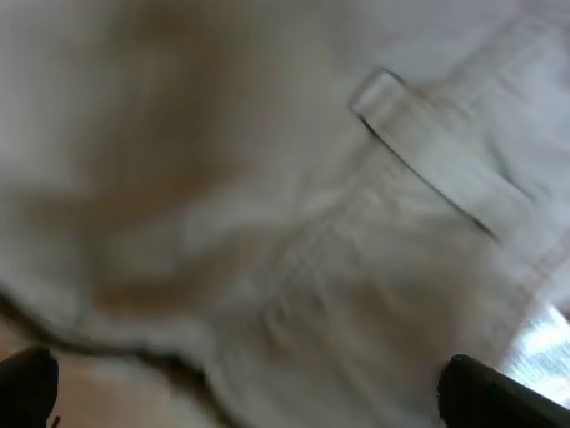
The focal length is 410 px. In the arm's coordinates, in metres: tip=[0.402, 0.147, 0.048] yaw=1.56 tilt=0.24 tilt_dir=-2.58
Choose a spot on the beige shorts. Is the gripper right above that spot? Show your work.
Beige shorts: pixel (263, 214)
Where the gripper would land: (270, 274)
Offset right in the picture ≈ -0.003 m
Offset up in the picture ≈ 0.023 m
Picture right, in the arm's axes = (cos(yaw), sin(yaw)) = (cos(1.56), sin(1.56)) = (0.011, 1.000)
Picture up, in the arm's axes = (-sin(yaw), cos(yaw)) = (-1.000, 0.011)
Move = offset right × picture right + offset up × picture up = -0.003 × (0.011, 1.000) + 0.023 × (-1.000, 0.011) = (-0.023, -0.003) m
Target = tip + move = (0.402, 0.147) + (-0.023, -0.003) = (0.379, 0.144) m
Distance to move = √((-0.023)² + (-0.003)²) = 0.023 m
Lined up (within 0.02 m)? 0.023 ≥ 0.02, so no
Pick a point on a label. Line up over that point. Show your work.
Label: pixel (556, 357)
Where the gripper would land: (270, 274)
Offset right in the picture ≈ 0.102 m
Offset up in the picture ≈ -0.023 m
Picture right, in the arm's axes = (cos(yaw), sin(yaw)) = (cos(1.56), sin(1.56)) = (0.011, 1.000)
Picture up, in the arm's axes = (-sin(yaw), cos(yaw)) = (-1.000, 0.011)
Move = offset right × picture right + offset up × picture up = 0.102 × (0.011, 1.000) + (-0.023) × (-1.000, 0.011) = (0.024, 0.102) m
Target = tip + move = (0.402, 0.147) + (0.024, 0.102) = (0.426, 0.249) m
Distance to move = √(0.024² + 0.102²) = 0.105 m
Already lined up (within 0.02 m)? 0.105 ≥ 0.02, so no
